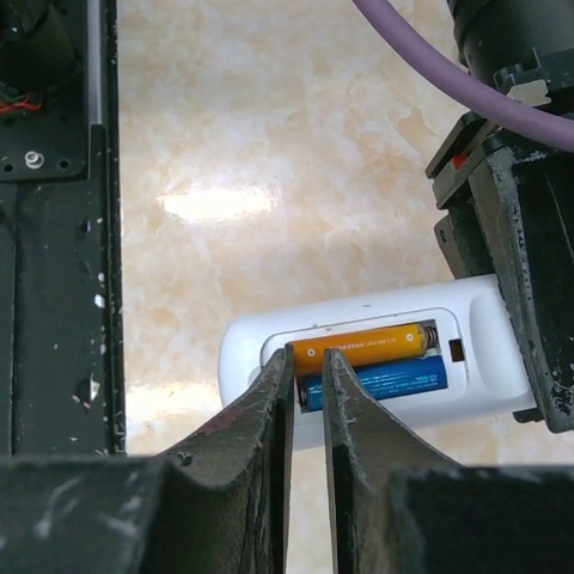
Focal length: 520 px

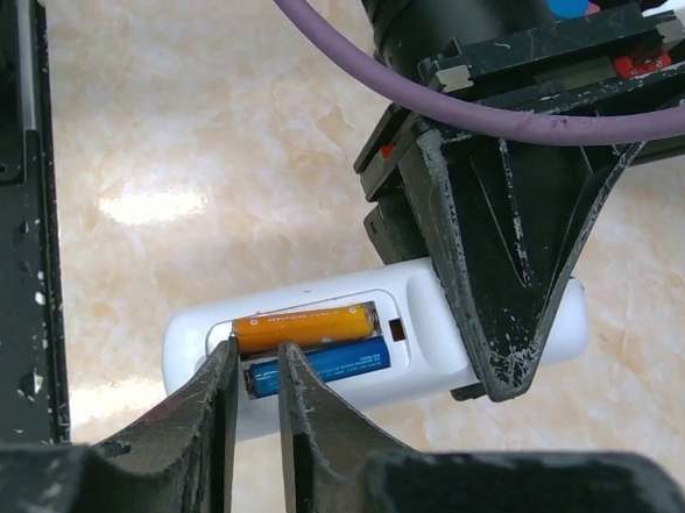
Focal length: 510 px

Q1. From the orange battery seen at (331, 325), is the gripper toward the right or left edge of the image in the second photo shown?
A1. left

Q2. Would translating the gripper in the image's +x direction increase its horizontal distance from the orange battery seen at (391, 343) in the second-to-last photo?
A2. nope

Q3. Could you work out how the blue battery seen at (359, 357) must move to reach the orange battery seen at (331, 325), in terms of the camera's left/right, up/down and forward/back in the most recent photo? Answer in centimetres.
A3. left by 0.9 centimeters, up by 1.0 centimeters and back by 0.1 centimeters

